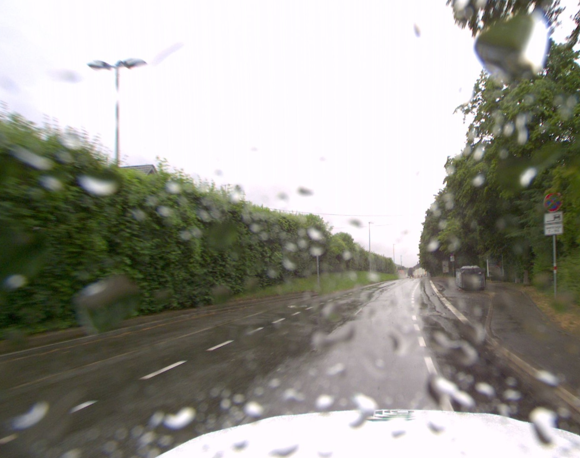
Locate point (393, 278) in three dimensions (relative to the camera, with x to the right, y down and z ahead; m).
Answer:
(19.72, 9.27, 69.40)

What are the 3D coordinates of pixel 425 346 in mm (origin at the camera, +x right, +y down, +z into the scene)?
(2615, 2242, 6834)

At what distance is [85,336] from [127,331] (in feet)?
4.35

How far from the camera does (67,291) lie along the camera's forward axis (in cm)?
1078

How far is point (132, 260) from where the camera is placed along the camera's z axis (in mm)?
12687

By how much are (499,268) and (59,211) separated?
29.3 metres

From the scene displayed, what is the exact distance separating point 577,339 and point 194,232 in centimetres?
1264

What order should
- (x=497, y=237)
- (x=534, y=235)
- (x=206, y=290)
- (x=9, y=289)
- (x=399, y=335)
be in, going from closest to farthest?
(x=399, y=335) → (x=9, y=289) → (x=534, y=235) → (x=206, y=290) → (x=497, y=237)

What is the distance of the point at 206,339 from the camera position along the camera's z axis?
15.7 metres

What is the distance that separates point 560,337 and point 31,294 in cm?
1133

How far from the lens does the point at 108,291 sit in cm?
1212

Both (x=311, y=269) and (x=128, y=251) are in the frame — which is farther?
(x=311, y=269)

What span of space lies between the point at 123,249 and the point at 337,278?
23.9 m

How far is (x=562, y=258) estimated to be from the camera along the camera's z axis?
10.1m

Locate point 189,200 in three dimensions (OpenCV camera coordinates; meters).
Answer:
(-3.52, -0.99, 15.69)

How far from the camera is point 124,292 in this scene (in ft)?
40.4

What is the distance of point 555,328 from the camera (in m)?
7.09

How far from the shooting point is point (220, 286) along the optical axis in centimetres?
1742

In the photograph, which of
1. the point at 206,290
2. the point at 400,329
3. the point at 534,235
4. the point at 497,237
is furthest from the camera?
the point at 497,237

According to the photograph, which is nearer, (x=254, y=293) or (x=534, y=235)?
(x=534, y=235)

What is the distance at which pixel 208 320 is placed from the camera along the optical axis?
1242cm

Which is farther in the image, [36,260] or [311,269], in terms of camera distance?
[311,269]

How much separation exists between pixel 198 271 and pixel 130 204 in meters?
3.78
